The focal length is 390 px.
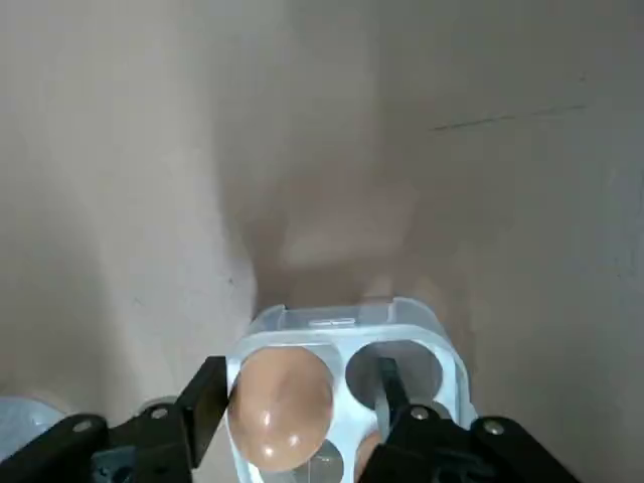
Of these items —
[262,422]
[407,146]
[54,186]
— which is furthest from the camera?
[54,186]

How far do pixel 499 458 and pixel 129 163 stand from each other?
18.2 cm

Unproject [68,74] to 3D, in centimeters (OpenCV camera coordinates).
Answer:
(-11.4, -7.7, 17.2)

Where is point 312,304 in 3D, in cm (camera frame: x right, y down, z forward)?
(-0.6, 2.8, 19.2)

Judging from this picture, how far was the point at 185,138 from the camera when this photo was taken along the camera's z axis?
17.5 cm

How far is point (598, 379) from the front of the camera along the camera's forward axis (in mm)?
188

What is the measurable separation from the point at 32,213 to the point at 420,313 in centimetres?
19.6

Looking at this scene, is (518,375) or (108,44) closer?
(108,44)

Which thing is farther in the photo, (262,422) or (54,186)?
(54,186)

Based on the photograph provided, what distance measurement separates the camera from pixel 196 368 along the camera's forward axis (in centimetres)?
20.9

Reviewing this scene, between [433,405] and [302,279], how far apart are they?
0.089 m

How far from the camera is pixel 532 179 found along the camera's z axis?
0.543ft

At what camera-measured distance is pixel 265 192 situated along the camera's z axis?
0.586ft

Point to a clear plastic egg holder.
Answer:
(414,328)

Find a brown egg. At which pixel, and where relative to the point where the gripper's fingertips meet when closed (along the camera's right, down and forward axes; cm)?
(281, 399), offset (-0.7, 0.5, -1.5)

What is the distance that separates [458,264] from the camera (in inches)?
7.04

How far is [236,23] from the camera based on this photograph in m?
0.160

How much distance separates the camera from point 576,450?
200 millimetres

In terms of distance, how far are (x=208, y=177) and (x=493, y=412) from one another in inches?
7.20
